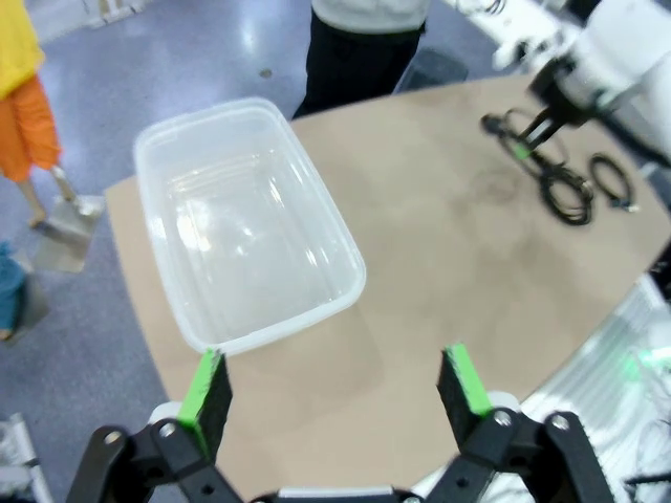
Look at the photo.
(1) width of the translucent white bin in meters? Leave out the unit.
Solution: 0.211
